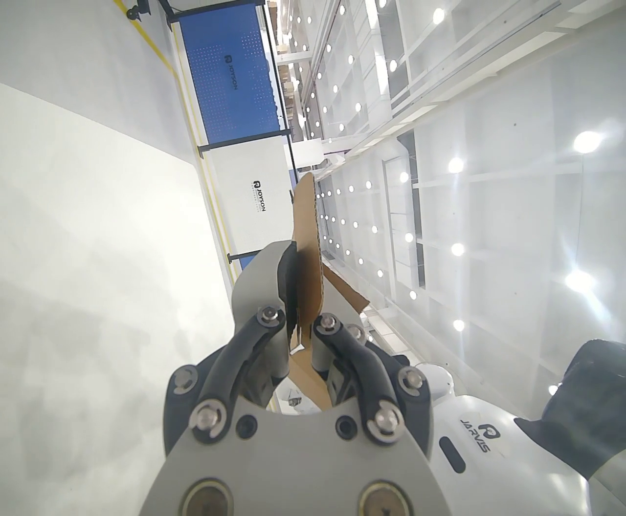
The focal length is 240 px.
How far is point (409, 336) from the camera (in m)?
5.960
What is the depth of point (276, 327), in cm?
8.5
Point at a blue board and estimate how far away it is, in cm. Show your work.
Location: (229, 67)
Edges: (193, 82), (268, 65)
Size in the image = √((268 - 193)² + (82 - 65)²) = 77 px
Actual size ≈ 94.5 cm
Depth = focal length × actual size / size in the image = 240 × 94.5 / 77 = 294.5 cm
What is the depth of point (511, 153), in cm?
328.7
